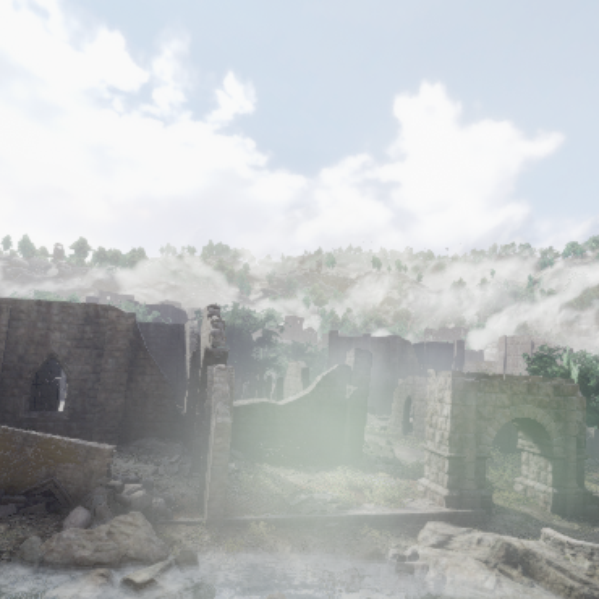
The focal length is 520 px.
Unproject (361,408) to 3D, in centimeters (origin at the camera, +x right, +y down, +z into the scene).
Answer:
(413, 722, 3260)

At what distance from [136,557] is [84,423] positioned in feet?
45.7

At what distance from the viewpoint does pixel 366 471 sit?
28.3m

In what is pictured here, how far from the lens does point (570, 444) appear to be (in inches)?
912

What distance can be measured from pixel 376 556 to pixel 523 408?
10273mm

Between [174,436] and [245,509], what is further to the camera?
[174,436]

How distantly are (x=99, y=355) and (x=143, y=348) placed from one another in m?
2.13

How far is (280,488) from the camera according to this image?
74.7 ft

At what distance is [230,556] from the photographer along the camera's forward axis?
1740cm

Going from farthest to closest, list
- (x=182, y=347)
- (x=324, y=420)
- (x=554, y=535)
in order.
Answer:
1. (x=182, y=347)
2. (x=324, y=420)
3. (x=554, y=535)

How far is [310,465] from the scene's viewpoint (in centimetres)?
2902

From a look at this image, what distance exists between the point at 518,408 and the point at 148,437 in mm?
19193

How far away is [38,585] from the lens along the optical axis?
15.1 meters

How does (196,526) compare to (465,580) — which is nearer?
(465,580)

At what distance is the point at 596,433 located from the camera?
4433 cm

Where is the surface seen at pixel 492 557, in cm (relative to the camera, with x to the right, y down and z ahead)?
(704, 950, 1751)

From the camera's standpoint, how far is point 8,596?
14540mm

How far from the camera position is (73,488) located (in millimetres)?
19081

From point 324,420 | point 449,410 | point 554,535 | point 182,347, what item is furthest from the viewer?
point 182,347

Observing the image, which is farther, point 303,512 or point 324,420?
point 324,420

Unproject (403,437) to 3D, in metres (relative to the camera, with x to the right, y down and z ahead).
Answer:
(10.05, 13.44, 47.53)

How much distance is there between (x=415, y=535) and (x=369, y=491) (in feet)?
13.7

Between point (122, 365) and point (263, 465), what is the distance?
9.30 meters
